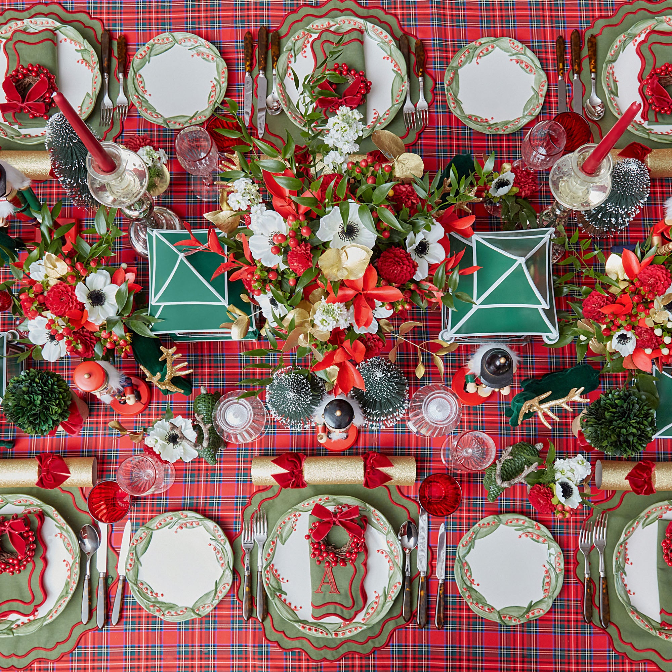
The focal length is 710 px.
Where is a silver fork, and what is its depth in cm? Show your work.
Location: (603, 588)
Edges: (602, 511), (604, 628)
Size in pixels = sqrt((604 - 602)^2 + (628 - 511)^2) = 117 px
True size ≈ 23.4 cm
Depth = focal length * true size / size in pixels = 710 * 23.4 / 117 = 142.0 cm
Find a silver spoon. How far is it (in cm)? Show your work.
Location: (408, 547)
Edges: (406, 621), (409, 520)
Size in pixels = sqrt((409 - 406)^2 + (621 - 520)^2) = 101 px
True size ≈ 20.3 cm
Depth = focal length * true size / size in pixels = 710 * 20.3 / 101 = 142.7 cm
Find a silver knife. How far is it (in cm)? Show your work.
Location: (422, 569)
Edges: (422, 508), (422, 627)
Size in pixels = 627 - 508 = 119 px
True size ≈ 23.8 cm
Depth = focal length * true size / size in pixels = 710 * 23.8 / 119 = 142.0 cm
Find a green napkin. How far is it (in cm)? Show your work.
Location: (338, 580)
Edges: (336, 616), (342, 527)
Size in pixels = sqrt((342 - 336)^2 + (616 - 527)^2) = 89 px
True size ≈ 17.8 cm
Depth = focal length * true size / size in pixels = 710 * 17.8 / 89 = 142.0 cm
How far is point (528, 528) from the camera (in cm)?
143.4
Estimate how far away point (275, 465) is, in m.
1.418
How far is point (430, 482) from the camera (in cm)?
142.9
